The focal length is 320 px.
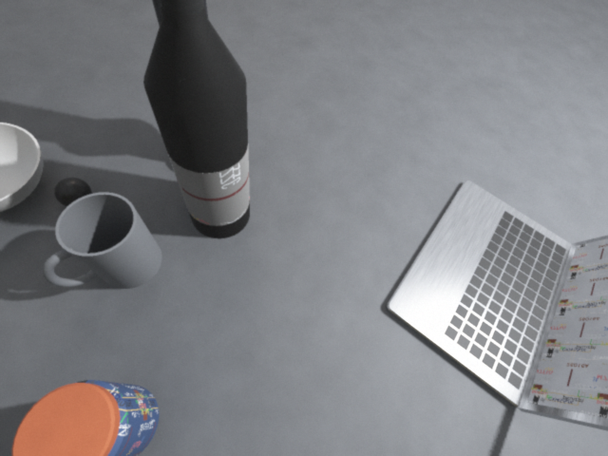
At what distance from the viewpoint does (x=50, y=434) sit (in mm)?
236

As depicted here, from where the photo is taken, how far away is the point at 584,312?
1.392 feet

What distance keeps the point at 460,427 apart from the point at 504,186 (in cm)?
42.4

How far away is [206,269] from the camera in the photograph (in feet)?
1.448

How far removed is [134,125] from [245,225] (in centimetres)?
27.3

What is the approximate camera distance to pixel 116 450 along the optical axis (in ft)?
0.827

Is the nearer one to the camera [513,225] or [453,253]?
[453,253]

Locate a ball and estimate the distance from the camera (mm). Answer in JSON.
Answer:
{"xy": [71, 190], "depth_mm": 427}

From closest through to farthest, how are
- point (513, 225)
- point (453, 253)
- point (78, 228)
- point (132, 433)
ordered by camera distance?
point (132, 433) → point (78, 228) → point (453, 253) → point (513, 225)

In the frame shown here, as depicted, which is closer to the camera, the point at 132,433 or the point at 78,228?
the point at 132,433

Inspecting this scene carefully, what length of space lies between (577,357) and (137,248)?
542 millimetres

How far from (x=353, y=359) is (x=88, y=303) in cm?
34.5

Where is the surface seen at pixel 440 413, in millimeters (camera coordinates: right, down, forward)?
(170, 231, 394)

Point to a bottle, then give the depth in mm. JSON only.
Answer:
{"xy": [201, 117], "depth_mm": 266}

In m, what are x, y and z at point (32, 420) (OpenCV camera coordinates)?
(-0.205, 0.145, 0.239)

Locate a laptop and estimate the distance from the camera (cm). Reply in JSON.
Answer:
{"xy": [513, 307], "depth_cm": 46.3}

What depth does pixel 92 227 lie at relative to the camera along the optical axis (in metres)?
0.386

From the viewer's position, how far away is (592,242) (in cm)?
50.2

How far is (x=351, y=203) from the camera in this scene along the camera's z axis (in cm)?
52.7

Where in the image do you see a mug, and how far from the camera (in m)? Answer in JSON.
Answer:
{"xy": [100, 233], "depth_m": 0.403}

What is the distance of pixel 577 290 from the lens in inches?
18.07
